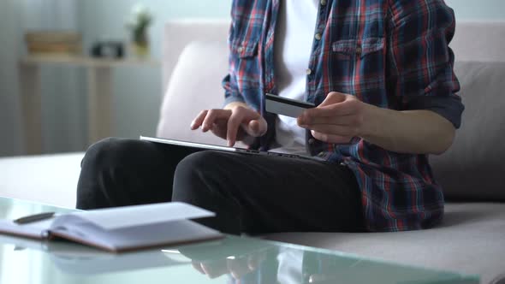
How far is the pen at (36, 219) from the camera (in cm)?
159.3
